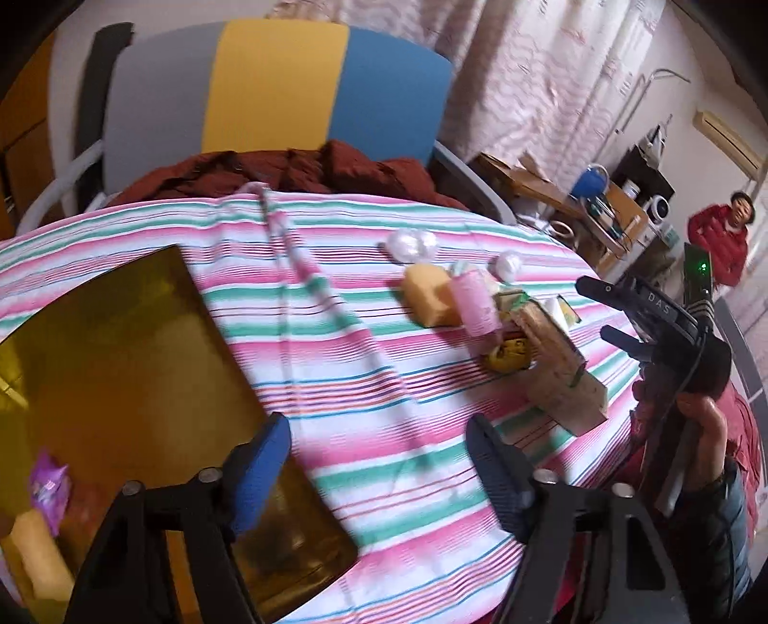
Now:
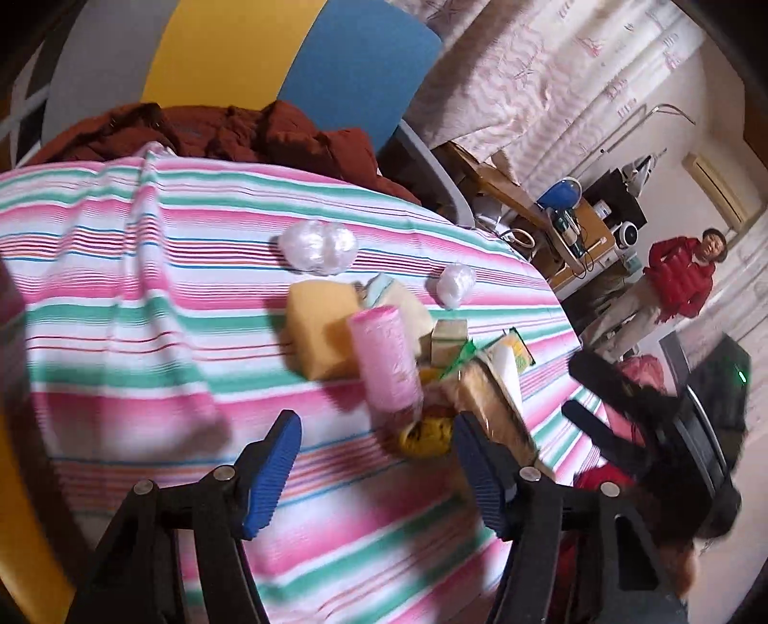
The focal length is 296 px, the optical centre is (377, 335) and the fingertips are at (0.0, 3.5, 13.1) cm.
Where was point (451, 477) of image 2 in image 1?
[529, 390]
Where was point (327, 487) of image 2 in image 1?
[448, 392]
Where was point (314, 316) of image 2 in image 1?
[425, 283]
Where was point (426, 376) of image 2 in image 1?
[501, 315]
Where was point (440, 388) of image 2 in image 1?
[511, 320]
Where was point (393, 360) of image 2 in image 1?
[481, 300]
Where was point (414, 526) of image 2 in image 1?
[508, 425]
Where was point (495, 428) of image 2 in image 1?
[551, 340]
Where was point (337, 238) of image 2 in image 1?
[425, 238]
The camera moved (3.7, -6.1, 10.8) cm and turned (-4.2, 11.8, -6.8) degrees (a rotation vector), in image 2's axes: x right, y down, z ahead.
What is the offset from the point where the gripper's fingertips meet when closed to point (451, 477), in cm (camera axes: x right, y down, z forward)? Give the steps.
Same point in image 1: (529, 390)
Lens distortion: significant, but it mostly cancels in the depth
Without the rotation = (529, 390) rotated by (4.2, -11.8, 6.8) degrees = (452, 377)
Disparity in y = 377 − 477 = -100 px
Pixels from centre = 377 − 335 = 42 px
Depth = (focal length × move down − pixels from centre × move ahead) / disparity = (296 × (-6.1) − 42 × 10.8) / (-100) = (-1805.6 − 453.6) / (-100) = -2259.2 / (-100) = 22.6 cm
Right of the camera ≈ 6.3 cm
Down from the camera ≈ 12.1 cm
Offset = (right, down, depth) − fingertips = (6.3, 12.1, 22.6) − (0.0, 3.5, 13.1) = (6.3, 8.6, 9.5) cm
Is that point where the fingertips would close? no
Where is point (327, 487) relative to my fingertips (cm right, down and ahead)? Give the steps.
Same point in image 1: (448, 392)
Lens distortion: too large to triangulate
Depth ≈ 17.2 cm
Right of the camera ≈ -3.2 cm
Down from the camera ≈ 9.9 cm
Offset = (right, down, depth) − fingertips = (-3.2, 9.9, 17.2) − (0.0, 3.5, 13.1) = (-3.2, 6.4, 4.1) cm
Is that point where the fingertips would close? no
